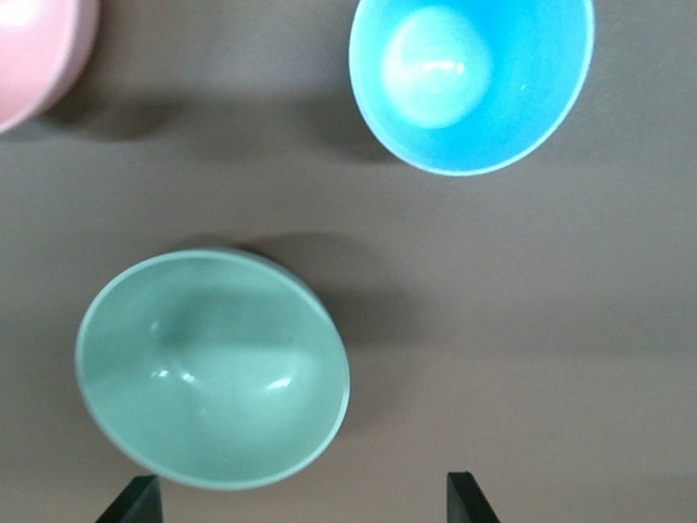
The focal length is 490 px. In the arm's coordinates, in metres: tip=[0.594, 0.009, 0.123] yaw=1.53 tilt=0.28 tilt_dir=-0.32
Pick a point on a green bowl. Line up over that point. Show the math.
Green bowl: pixel (213, 364)
Spot straight below the gripper: (329, 347)
Gap right in the picture ≈ -0.073 m
Gap up in the picture ≈ -0.028 m
Picture right, in the arm's axes = (cos(yaw), sin(yaw)) = (cos(1.53), sin(1.53)) = (0.041, 0.999)
Picture up, in the arm's axes = (-sin(yaw), cos(yaw)) = (-0.999, 0.041)
Move = gap right × picture right + gap up × picture up = -0.073 × (0.041, 0.999) + (-0.028) × (-0.999, 0.041) = (0.025, -0.074) m
Goal = tip + move = (0.594, 0.009) + (0.025, -0.074) = (0.619, -0.065) m
Length of the move = √(0.025² + (-0.074)²) = 0.078 m
Lined up before the move (within 0.02 m)? 0.078 ≥ 0.02, so no
